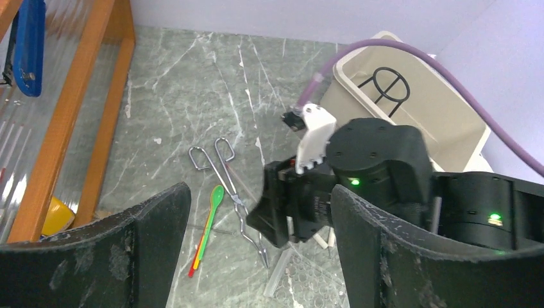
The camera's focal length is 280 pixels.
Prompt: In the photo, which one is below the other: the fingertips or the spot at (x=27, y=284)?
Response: The spot at (x=27, y=284) appears below the fingertips in the photo.

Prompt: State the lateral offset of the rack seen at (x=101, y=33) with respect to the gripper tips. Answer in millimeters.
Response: Roughly 212 mm to the left for the rack seen at (x=101, y=33).

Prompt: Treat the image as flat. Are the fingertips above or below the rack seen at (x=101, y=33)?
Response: The fingertips appear below the rack seen at (x=101, y=33) in the image.

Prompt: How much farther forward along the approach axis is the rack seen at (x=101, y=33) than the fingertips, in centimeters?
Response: I'd say 25.5 cm.

